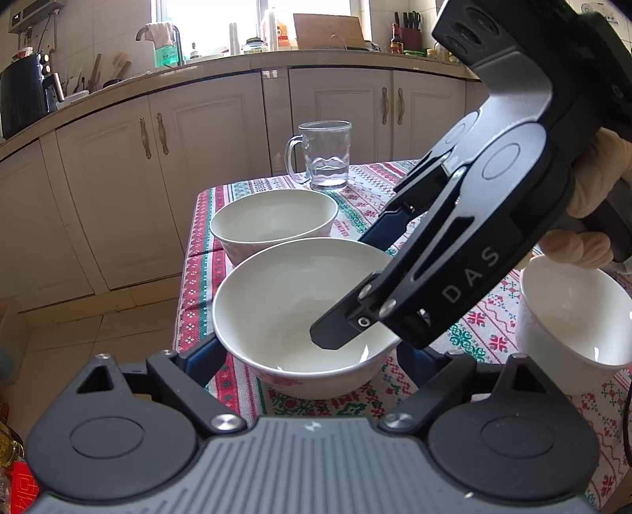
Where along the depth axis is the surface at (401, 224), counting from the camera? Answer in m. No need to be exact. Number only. 0.18
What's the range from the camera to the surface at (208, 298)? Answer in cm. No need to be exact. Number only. 24
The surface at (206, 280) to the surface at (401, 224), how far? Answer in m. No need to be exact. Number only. 0.18
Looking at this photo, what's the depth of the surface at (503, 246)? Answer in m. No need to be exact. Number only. 0.07
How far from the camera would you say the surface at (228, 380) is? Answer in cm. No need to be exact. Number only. 18
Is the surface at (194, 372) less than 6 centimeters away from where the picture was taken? No
